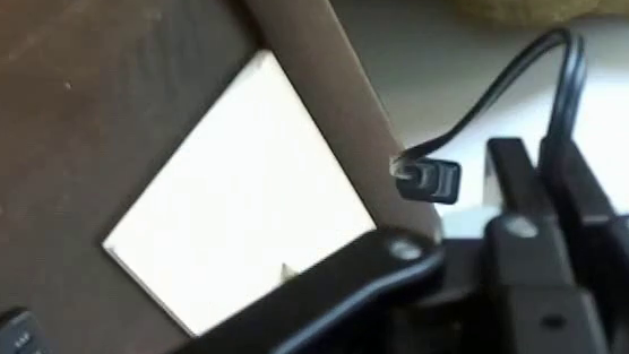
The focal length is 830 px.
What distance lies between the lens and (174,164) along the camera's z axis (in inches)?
15.12

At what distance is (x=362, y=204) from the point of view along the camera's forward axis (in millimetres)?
493

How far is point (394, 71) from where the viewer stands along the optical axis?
780 millimetres

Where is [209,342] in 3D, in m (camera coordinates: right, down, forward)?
(-0.012, 0.019, 0.102)

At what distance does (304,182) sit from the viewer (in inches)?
17.69

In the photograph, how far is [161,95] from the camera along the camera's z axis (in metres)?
0.37

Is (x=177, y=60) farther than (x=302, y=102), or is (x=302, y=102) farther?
(x=302, y=102)

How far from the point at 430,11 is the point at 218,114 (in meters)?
0.45

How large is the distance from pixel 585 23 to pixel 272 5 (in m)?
0.45

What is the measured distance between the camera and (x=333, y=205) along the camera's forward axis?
0.47 meters

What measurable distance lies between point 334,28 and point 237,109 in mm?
63

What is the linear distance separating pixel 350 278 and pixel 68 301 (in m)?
0.27

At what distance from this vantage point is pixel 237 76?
1.332 feet

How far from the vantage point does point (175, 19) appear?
1.217 ft

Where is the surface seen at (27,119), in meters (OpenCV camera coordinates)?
(-0.109, -0.023, 0.325)

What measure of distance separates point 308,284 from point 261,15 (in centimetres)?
30.0

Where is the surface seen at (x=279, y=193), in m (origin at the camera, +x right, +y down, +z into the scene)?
(-0.017, 0.008, 0.437)

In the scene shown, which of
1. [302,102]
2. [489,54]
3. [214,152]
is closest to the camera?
[214,152]

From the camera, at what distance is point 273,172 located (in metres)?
0.43

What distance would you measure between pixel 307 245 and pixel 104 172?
13.8 cm

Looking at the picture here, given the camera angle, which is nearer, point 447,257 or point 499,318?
point 499,318

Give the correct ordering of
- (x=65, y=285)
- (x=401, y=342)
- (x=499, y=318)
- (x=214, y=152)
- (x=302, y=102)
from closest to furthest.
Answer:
(x=499, y=318) < (x=401, y=342) < (x=65, y=285) < (x=214, y=152) < (x=302, y=102)

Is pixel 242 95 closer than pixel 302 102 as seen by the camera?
Yes
